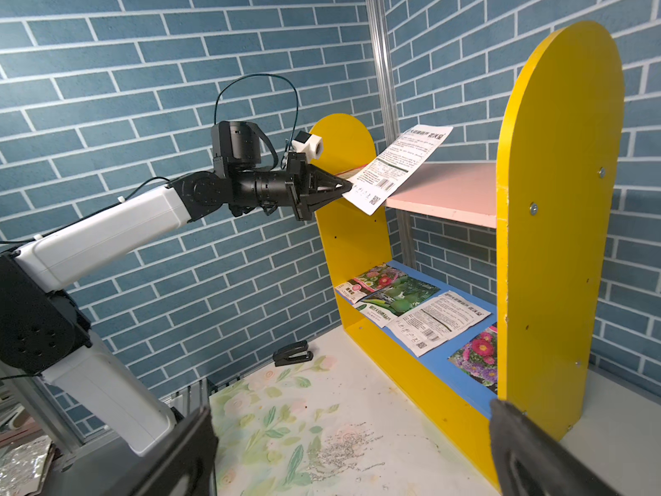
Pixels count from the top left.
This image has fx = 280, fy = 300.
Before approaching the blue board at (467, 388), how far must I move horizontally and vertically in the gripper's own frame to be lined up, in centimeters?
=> right by 18.1 cm; down by 26.8 cm
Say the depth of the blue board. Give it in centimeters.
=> 42.2 cm
